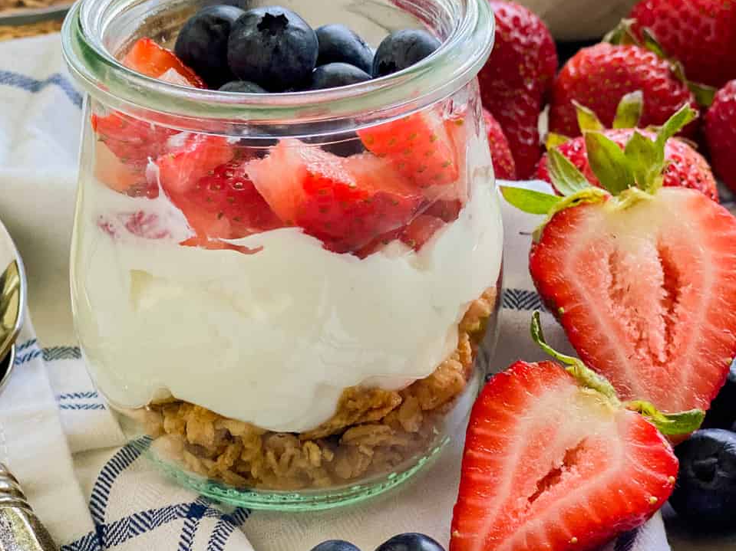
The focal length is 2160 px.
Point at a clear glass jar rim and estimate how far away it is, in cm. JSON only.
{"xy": [291, 103], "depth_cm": 32.7}
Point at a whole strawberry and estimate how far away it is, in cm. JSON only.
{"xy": [621, 134], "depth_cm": 40.8}
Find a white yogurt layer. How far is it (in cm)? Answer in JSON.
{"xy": [267, 307], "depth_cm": 33.6}
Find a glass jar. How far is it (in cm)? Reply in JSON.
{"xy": [285, 226], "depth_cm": 33.2}
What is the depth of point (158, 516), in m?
0.36
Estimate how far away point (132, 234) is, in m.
0.34
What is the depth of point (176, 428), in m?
0.35
